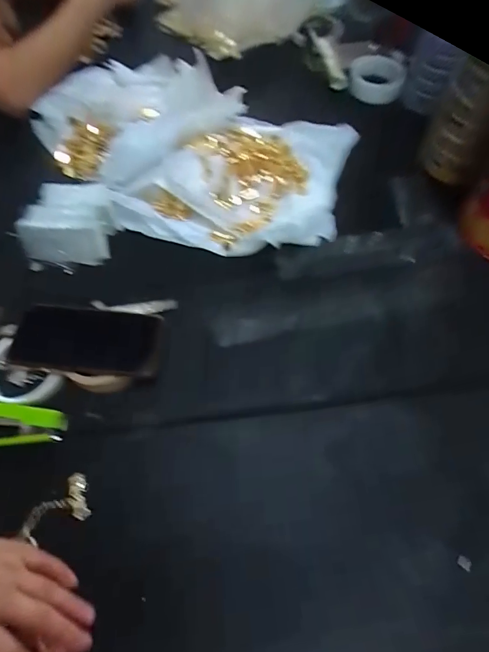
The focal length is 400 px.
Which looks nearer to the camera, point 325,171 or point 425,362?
point 425,362

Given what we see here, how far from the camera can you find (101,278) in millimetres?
551

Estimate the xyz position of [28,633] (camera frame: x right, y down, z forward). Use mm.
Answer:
(-184, 261, 341)

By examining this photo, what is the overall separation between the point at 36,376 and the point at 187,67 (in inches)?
19.91

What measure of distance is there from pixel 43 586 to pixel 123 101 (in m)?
0.647

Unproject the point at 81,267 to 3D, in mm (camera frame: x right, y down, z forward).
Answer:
(-223, -79, 549)

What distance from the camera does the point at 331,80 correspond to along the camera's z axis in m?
0.696

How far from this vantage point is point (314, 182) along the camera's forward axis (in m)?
0.573

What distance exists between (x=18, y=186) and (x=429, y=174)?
70.8cm

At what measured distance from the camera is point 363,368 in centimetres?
48.3

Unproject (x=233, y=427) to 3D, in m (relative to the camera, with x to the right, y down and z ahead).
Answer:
(-0.012, 0.113, 0.447)

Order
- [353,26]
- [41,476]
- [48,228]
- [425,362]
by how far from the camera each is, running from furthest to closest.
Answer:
[353,26] → [48,228] → [425,362] → [41,476]

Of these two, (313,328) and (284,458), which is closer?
(284,458)

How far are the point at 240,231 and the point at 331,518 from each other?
375 millimetres

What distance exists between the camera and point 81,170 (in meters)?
0.642

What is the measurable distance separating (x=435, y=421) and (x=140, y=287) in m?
0.401

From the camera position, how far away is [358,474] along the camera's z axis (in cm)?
45.8

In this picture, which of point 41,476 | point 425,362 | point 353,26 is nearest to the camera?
point 41,476

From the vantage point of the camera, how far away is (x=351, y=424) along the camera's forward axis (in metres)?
0.452

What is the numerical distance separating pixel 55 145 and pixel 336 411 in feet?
1.971

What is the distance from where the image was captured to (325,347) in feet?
1.714

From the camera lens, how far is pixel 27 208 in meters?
0.528

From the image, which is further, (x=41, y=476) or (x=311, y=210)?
(x=311, y=210)
